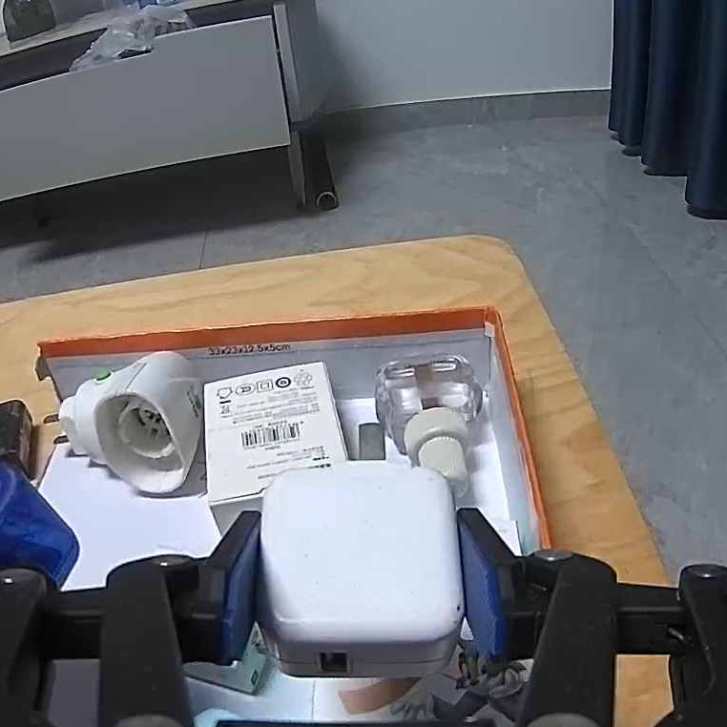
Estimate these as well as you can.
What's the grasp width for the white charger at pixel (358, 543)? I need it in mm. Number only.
34
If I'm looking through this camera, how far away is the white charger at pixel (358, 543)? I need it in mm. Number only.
123
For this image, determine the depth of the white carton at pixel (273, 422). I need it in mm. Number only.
292
